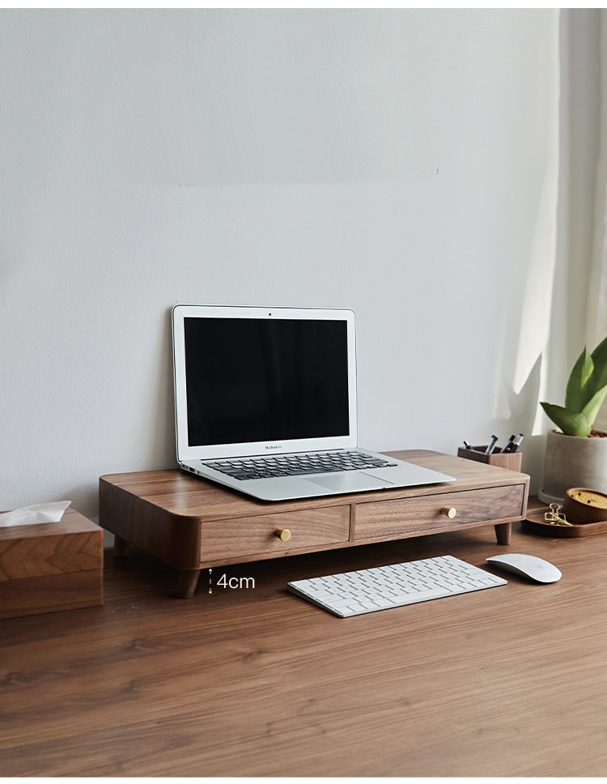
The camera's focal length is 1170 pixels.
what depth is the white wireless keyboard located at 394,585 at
1.52 meters

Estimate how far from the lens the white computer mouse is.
1.59 meters

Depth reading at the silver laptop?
1.74 meters

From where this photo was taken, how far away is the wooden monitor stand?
1.50 meters

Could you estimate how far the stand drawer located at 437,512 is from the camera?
1.63 meters

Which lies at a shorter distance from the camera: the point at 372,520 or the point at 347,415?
The point at 372,520

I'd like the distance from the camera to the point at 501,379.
2.05 meters

